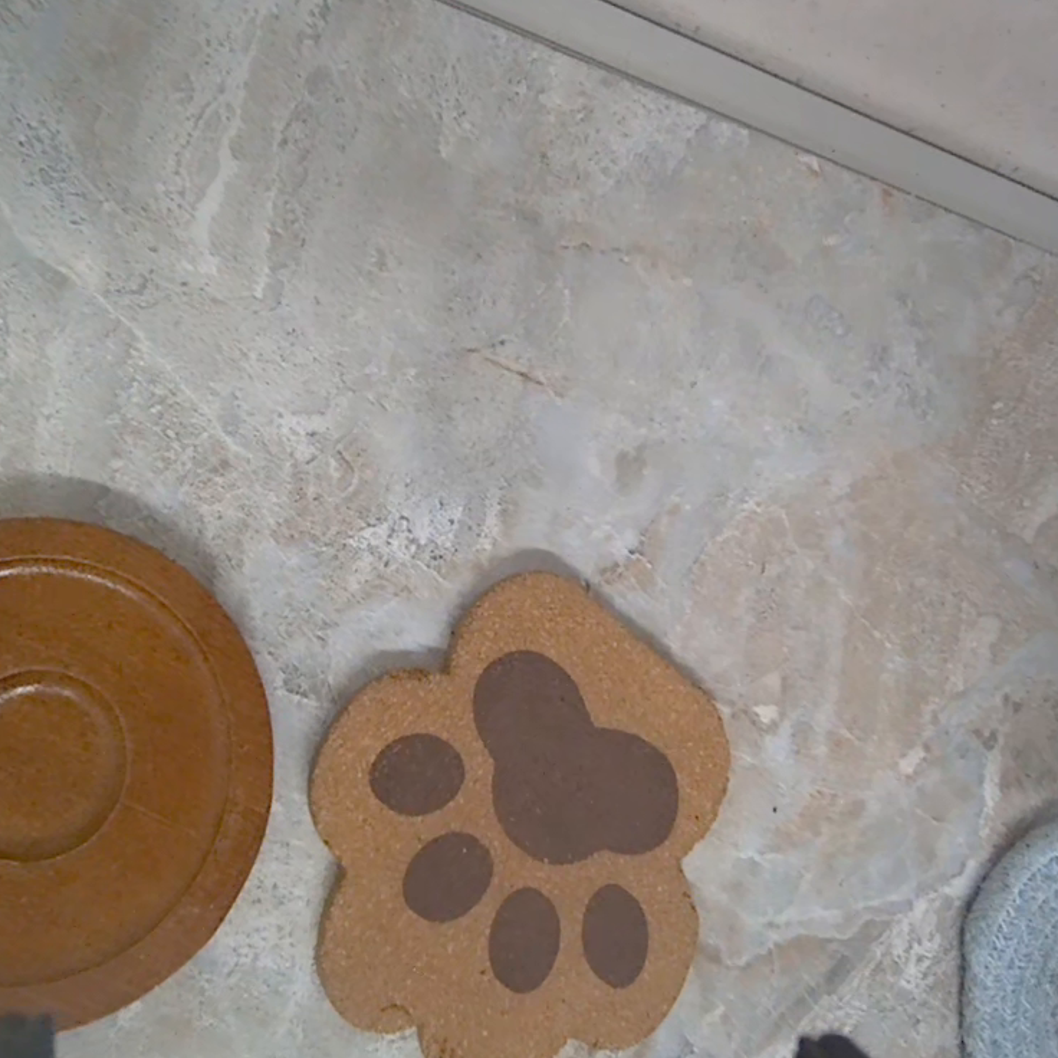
1. What width must the gripper clear to close on the paw coaster at pixel (519, 834) in mm? Roughly is fine.
119 mm
2. If I'm looking through this camera, how far away is the paw coaster at pixel (519, 834) in mm? Roughly is fine.
258 mm
3. At what distance from the camera does the brown disc at pixel (17, 772) appear in mm? Roughly is fine.
225 mm
